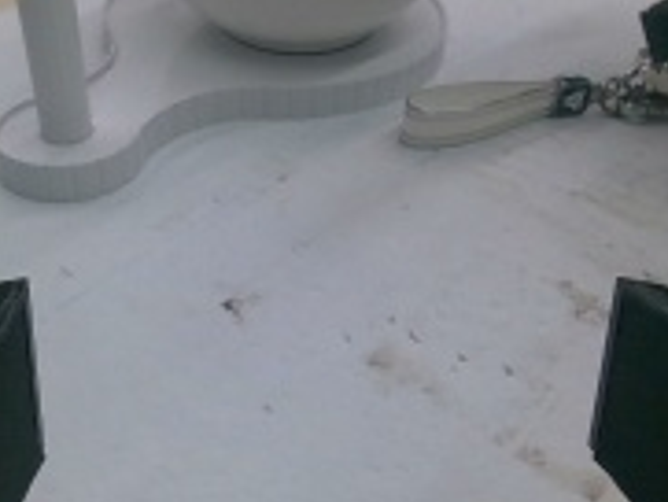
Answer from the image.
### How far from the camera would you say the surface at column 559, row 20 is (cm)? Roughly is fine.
Maybe 46 cm.

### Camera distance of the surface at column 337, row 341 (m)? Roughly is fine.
0.25 m or so.

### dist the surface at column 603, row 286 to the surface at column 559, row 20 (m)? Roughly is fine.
Estimated: 0.22 m.

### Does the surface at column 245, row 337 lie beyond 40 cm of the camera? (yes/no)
No.

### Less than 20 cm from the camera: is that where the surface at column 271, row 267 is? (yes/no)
No.

